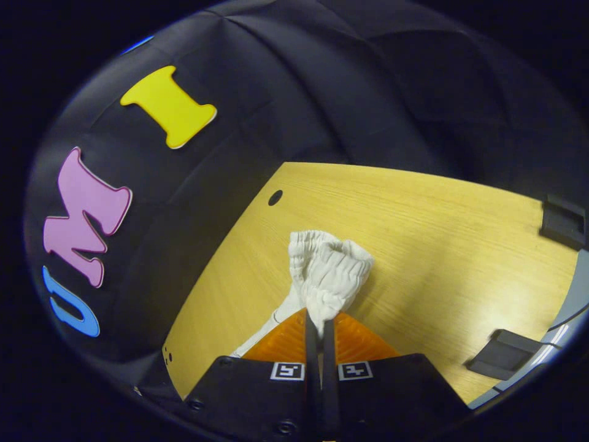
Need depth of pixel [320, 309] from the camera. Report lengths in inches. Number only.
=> 4.8
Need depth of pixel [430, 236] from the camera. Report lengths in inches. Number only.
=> 7.5
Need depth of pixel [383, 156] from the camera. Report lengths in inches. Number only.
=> 24.5
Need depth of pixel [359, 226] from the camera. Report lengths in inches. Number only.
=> 11.1
